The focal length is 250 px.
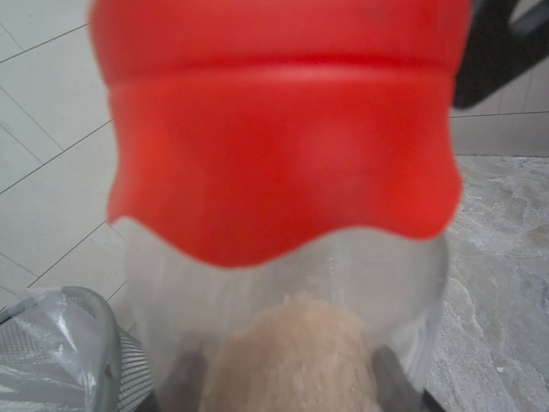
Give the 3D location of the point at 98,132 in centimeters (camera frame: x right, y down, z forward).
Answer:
(-33.4, -13.0, 50.9)

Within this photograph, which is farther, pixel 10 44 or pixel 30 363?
pixel 10 44

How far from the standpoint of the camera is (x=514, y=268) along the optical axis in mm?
333

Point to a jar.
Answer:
(328, 277)

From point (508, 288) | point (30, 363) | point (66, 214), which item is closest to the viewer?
point (30, 363)

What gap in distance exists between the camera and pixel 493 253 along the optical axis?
35.8 centimetres

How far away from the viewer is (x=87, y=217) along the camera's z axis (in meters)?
0.515

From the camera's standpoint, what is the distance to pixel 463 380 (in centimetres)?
27.5

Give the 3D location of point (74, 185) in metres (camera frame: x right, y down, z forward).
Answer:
(-0.371, -0.034, 0.495)

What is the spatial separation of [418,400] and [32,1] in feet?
2.136

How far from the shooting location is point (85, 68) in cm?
48.3

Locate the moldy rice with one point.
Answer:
[290,362]

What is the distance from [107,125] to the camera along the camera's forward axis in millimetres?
518

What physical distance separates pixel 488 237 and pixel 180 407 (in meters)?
0.477

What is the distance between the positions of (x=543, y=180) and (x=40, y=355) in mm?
722

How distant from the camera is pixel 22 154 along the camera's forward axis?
44.3 centimetres

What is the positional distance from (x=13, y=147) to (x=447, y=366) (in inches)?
27.59

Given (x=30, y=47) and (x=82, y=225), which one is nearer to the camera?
(x=30, y=47)

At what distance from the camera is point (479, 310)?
31.6 centimetres
